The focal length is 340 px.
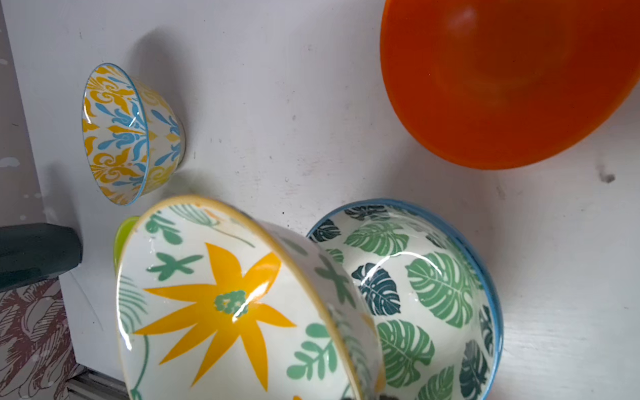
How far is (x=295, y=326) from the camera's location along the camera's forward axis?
0.147 meters

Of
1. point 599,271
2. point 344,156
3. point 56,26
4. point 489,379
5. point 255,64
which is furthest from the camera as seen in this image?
point 56,26

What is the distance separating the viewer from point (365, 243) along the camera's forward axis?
0.705 feet

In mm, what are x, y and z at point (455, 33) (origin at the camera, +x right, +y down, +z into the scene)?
(74, -84, 182)

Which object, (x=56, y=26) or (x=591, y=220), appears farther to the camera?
(x=56, y=26)

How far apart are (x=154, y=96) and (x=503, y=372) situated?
13.95 inches

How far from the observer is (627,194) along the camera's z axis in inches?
6.10

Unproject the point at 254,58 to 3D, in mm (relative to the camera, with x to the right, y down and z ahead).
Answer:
(-52, -109, 304)

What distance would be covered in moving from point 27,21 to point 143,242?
0.616 meters

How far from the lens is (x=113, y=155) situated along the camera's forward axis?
39.4 cm

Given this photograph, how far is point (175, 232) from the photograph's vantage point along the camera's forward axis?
0.127m

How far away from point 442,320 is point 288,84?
0.203 m

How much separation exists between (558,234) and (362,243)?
0.373 feet

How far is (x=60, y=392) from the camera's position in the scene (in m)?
0.673

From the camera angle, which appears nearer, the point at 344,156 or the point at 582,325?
the point at 582,325

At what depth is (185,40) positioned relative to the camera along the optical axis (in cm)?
35.7

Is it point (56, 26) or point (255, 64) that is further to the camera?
point (56, 26)

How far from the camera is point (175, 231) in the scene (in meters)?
0.126

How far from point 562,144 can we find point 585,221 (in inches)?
2.69

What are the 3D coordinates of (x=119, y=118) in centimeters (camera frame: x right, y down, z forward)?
(-20.4, -7.7, 39.3)

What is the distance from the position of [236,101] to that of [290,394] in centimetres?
24.5

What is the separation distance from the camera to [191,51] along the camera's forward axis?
1.160 ft

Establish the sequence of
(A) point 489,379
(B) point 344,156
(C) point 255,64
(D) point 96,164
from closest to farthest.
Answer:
(A) point 489,379
(B) point 344,156
(C) point 255,64
(D) point 96,164
